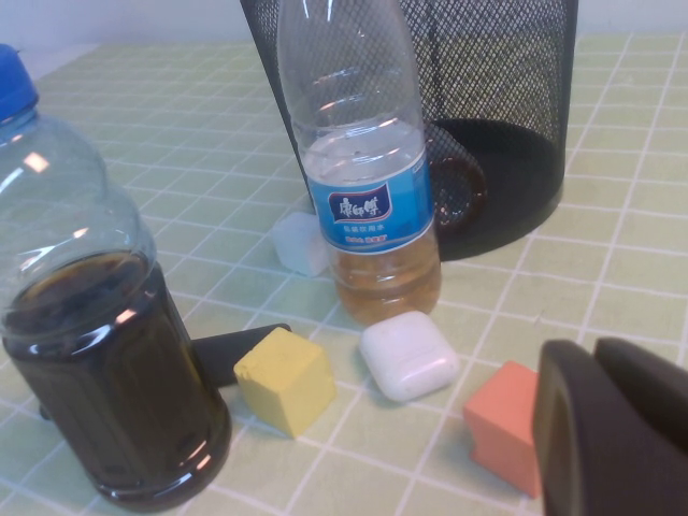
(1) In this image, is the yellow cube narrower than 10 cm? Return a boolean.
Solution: True
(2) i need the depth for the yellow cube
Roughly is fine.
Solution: 37 cm.
